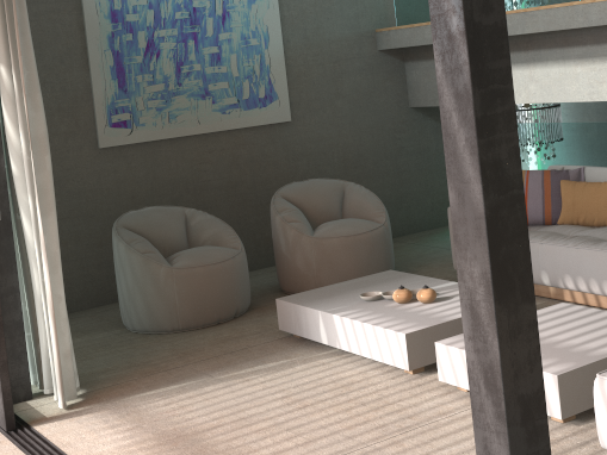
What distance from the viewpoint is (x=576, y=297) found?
6731mm

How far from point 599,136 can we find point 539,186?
1.43m

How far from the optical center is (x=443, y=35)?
7.53ft

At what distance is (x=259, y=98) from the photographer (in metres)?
9.12

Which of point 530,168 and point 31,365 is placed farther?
point 530,168

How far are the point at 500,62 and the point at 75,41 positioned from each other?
6526 mm

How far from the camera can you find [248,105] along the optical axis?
9.08m

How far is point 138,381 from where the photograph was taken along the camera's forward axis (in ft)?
21.0

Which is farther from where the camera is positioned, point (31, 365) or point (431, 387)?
point (31, 365)

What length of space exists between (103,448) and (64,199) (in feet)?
11.2

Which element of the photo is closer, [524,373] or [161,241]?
[524,373]

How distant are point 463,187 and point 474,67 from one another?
0.27 metres

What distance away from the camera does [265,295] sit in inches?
324

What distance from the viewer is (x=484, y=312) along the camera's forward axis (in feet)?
7.72

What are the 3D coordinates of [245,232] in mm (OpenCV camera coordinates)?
(-492, 37, 9198)

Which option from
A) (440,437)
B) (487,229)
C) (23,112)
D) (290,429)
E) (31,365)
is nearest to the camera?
(487,229)

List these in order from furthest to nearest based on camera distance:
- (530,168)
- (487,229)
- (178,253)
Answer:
(530,168), (178,253), (487,229)

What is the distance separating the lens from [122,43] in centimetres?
848

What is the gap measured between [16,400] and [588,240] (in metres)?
3.54

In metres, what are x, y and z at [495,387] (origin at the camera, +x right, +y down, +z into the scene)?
(0.43, 0.35, 2.37)

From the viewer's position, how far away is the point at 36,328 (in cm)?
638

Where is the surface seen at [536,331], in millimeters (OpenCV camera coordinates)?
(524, 235, 2385)

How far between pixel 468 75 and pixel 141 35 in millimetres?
6634
